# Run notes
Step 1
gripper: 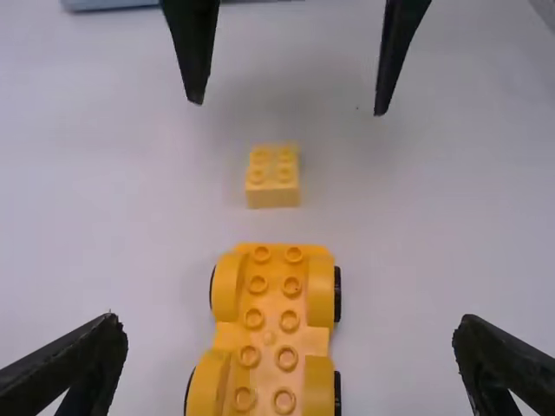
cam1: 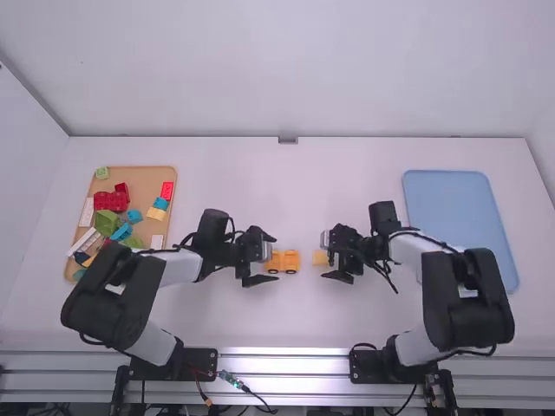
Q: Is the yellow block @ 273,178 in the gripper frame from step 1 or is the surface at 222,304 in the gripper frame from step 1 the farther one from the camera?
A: the yellow block @ 273,178 in the gripper frame from step 1
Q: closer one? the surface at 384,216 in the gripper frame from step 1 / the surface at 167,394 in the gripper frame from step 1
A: the surface at 167,394 in the gripper frame from step 1
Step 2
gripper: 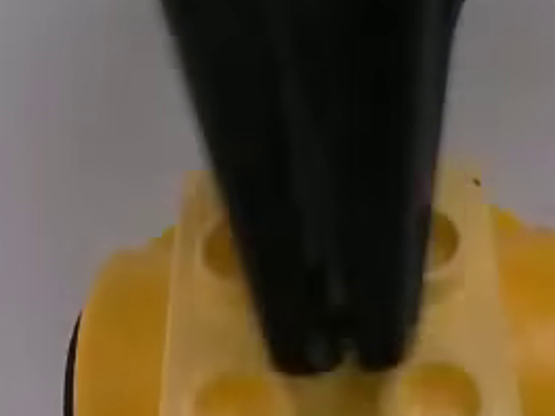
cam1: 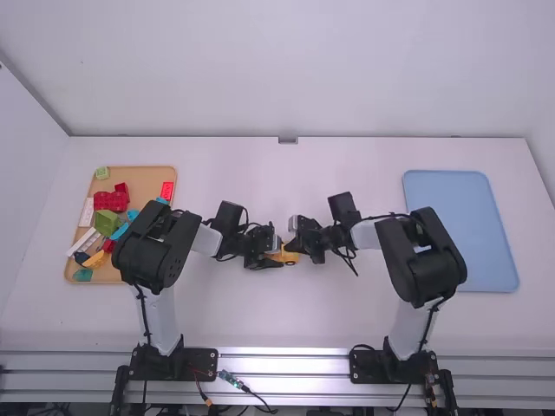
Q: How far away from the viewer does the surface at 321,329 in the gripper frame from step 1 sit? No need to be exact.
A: roughly 15 cm
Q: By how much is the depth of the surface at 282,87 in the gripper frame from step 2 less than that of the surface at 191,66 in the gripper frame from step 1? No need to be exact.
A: 11 cm
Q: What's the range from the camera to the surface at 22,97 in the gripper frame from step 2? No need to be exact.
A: roughly 15 cm
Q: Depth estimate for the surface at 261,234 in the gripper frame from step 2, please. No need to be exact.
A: roughly 6 cm
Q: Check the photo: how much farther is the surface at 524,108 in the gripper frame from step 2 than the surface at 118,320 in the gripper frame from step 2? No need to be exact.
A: roughly 5 cm
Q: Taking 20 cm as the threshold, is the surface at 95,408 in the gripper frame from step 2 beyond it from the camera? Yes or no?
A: no
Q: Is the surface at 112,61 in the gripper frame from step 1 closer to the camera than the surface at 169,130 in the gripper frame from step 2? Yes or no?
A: no
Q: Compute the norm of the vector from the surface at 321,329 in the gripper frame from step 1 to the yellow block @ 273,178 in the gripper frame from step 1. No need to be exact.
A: roughly 9 cm
